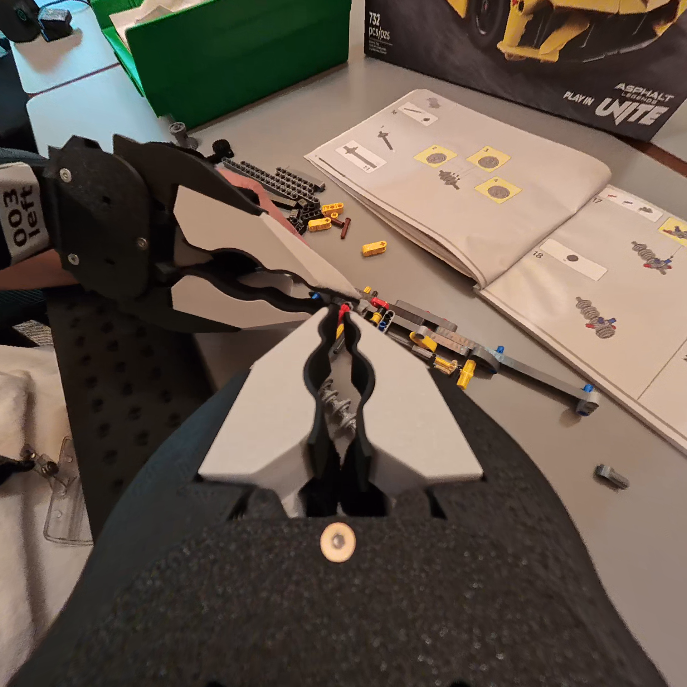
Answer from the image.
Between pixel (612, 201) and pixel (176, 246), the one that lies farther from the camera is pixel (612, 201).
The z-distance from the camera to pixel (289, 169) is 328 millimeters.
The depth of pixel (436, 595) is 44 millimeters.
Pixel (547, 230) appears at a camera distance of 265 millimeters.
